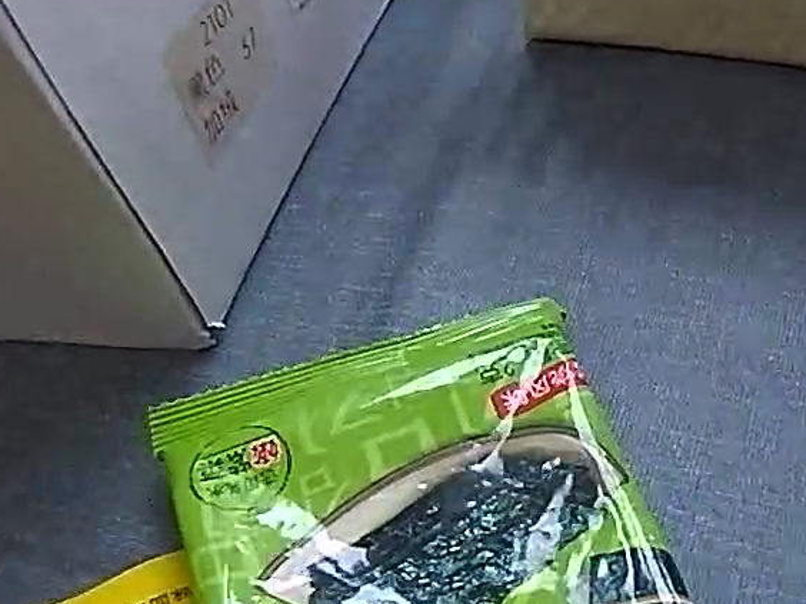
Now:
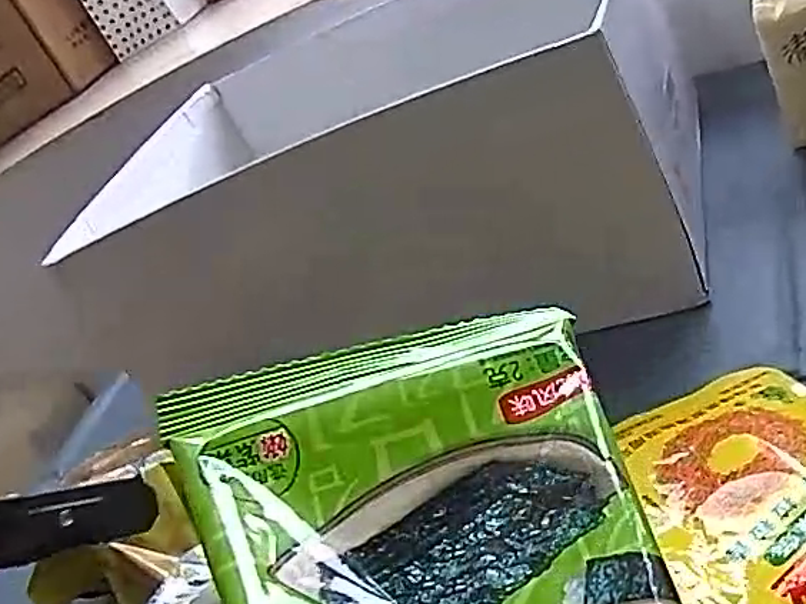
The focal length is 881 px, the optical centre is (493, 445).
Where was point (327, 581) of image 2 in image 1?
moved
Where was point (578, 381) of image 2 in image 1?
moved
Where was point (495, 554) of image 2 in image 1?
moved
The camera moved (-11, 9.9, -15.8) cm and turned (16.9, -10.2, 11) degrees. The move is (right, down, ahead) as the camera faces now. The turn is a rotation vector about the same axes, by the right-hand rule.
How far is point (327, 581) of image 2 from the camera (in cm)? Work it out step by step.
Match in image 1: it moved, so can't triangulate
Depth ≈ 12.7 cm
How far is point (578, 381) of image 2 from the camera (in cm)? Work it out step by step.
Match in image 1: it moved, so can't triangulate
Depth ≈ 15.0 cm
